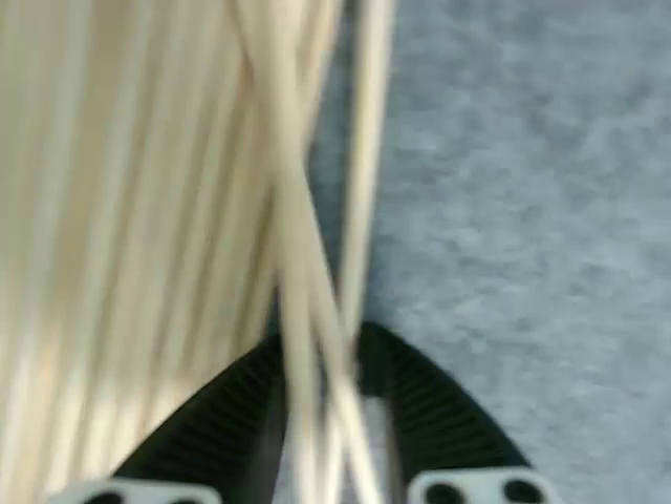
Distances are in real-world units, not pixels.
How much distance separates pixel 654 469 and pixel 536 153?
0.367ft

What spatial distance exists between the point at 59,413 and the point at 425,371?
9.3 cm

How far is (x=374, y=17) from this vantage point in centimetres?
11.2

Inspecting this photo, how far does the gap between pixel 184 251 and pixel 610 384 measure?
0.130 meters

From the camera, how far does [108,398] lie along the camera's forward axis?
0.403 ft

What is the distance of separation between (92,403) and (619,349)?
149 mm

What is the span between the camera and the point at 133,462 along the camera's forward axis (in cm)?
8.2

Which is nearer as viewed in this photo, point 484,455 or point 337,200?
point 484,455

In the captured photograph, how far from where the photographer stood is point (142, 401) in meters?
0.125

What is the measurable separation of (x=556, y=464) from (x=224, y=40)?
15.3cm

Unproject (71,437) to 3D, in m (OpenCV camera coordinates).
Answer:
(-0.070, 0.048, 0.123)

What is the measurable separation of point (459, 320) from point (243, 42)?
9.1 centimetres

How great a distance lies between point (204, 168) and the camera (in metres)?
0.115

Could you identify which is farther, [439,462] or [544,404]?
[544,404]

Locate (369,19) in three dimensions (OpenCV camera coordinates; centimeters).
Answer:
(0.6, -5.5, 11.2)

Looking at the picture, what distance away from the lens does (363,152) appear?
0.119 metres

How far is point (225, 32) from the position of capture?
107 millimetres

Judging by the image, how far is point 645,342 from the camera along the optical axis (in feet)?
0.467

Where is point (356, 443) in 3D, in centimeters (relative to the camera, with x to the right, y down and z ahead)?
(0.4, 5.0, 12.4)

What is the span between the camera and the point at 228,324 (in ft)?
0.410
